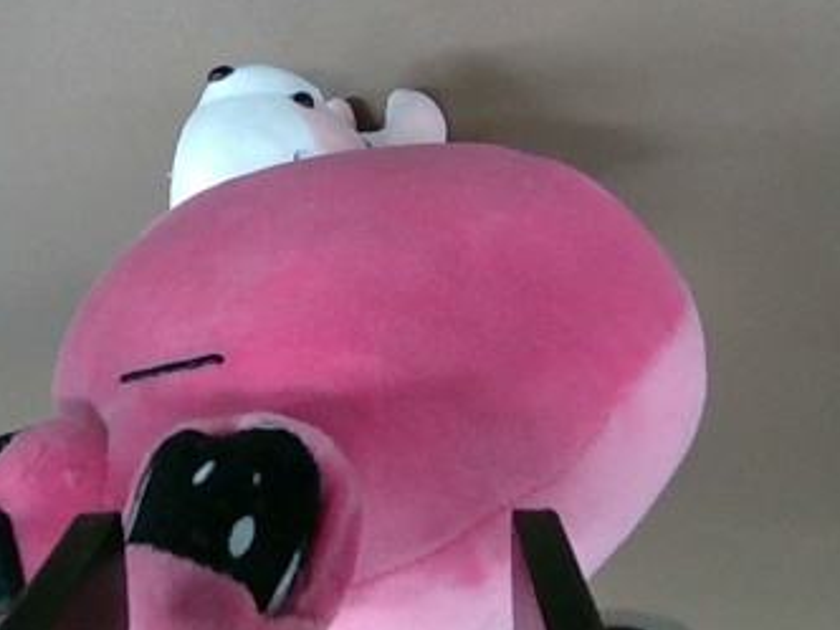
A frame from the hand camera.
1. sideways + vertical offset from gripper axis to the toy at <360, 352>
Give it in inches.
You'd move 0.3 inches right and 0.9 inches up.
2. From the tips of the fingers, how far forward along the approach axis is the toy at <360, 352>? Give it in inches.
About 1.5 inches along the axis.
